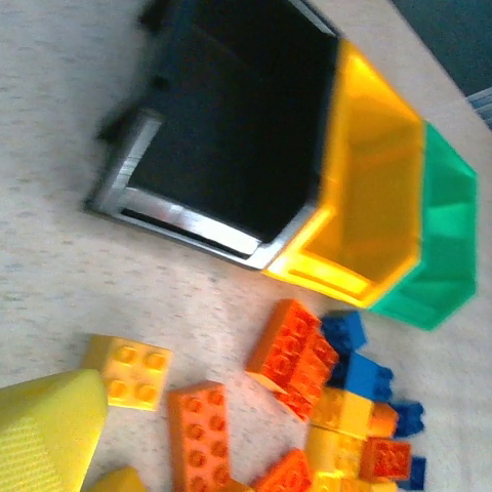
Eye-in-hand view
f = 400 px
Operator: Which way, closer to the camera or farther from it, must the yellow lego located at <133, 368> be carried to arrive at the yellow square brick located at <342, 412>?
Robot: farther
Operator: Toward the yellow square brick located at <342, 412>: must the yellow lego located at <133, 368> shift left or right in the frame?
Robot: right
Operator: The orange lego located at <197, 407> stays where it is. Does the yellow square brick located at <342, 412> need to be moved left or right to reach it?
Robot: left
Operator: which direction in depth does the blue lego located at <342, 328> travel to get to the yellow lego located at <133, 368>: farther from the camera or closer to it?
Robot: closer
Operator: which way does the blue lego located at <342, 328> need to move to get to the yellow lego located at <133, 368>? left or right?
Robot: left
